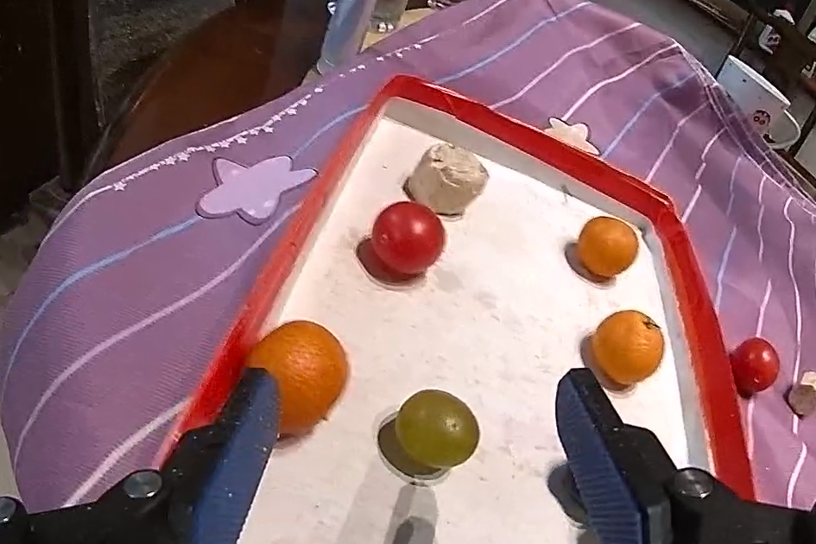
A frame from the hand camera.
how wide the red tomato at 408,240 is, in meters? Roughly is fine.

0.03 meters

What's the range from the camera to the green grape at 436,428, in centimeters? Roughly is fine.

It's 16 centimeters away.

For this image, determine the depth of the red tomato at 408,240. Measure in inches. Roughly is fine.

I'd estimate 9 inches.

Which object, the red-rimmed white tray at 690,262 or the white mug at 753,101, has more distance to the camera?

My answer is the white mug.

